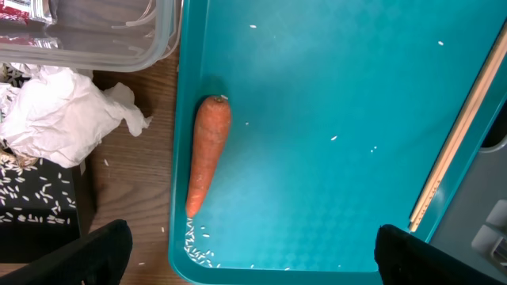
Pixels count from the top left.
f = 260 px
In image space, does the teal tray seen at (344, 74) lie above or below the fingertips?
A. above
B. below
A.

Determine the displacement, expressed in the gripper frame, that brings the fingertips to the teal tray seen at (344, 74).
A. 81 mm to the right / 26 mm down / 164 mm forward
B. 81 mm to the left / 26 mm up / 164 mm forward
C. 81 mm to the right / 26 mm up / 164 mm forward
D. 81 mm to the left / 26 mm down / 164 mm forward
C.

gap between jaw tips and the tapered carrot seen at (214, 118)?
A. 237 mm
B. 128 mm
B.

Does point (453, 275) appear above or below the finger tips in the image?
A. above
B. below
B.

